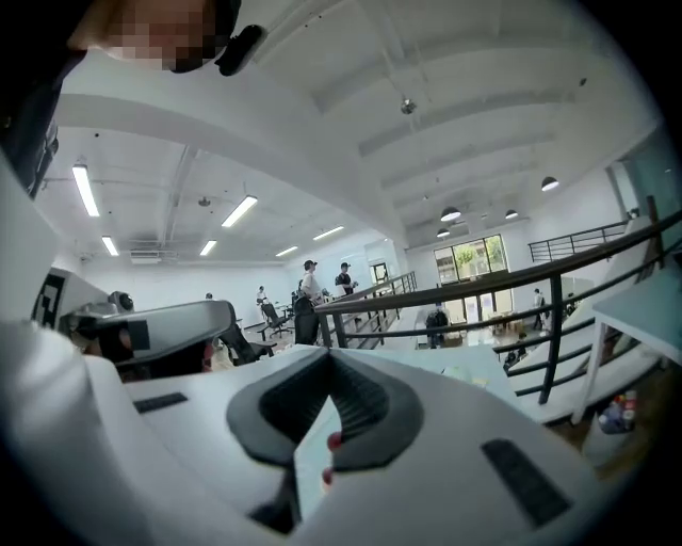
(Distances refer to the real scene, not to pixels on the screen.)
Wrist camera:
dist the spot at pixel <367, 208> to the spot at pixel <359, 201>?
Approx. 0.29 meters.

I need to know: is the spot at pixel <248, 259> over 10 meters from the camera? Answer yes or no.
No.

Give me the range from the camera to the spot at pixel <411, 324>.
Approx. 3.14 meters.

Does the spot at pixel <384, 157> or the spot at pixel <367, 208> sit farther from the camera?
The spot at pixel <384, 157>.

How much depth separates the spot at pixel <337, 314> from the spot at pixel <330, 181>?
Approx. 0.47 meters.

